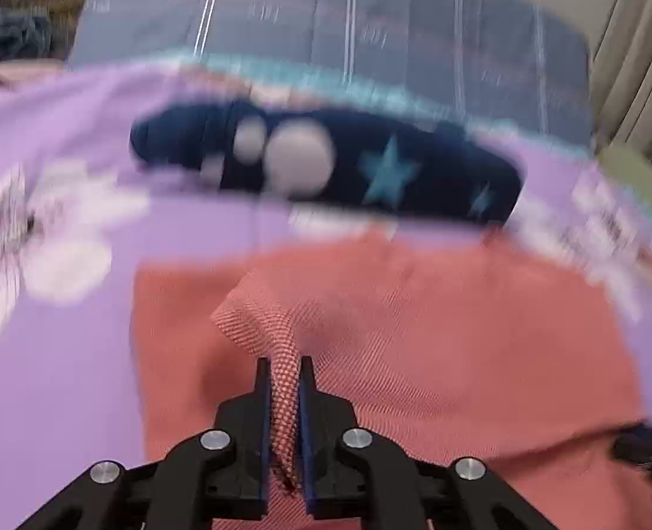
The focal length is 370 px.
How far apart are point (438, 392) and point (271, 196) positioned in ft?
0.742

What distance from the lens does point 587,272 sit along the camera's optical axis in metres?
0.328

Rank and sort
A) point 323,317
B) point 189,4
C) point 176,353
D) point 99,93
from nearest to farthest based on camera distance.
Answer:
1. point 176,353
2. point 323,317
3. point 99,93
4. point 189,4

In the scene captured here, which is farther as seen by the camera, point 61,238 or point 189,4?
point 189,4

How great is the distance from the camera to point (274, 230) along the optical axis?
0.277 m

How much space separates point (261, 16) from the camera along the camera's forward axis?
629mm

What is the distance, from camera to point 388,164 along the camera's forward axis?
0.310 m

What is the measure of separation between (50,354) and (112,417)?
0.057 m

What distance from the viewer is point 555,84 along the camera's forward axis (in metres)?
0.871

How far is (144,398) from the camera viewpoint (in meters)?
0.145

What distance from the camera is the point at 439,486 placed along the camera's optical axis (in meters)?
0.068

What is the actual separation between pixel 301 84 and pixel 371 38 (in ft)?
0.794

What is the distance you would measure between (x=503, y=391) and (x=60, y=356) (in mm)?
272

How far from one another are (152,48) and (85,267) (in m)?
0.577

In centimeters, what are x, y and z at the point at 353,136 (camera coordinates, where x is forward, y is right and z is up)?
(30.5, 2.6, 11.2)

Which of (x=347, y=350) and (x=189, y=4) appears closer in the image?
(x=347, y=350)

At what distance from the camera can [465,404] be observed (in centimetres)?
19.1

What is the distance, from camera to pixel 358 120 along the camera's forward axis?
12.20 inches

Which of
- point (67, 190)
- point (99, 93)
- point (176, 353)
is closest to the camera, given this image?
point (176, 353)

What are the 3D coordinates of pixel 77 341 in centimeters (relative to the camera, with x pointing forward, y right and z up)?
(17.0, -14.1, -4.3)

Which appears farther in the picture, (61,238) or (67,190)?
(67,190)

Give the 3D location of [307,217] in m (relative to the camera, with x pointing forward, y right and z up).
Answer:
(0.307, -0.016, 0.040)

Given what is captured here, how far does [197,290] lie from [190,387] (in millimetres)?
55
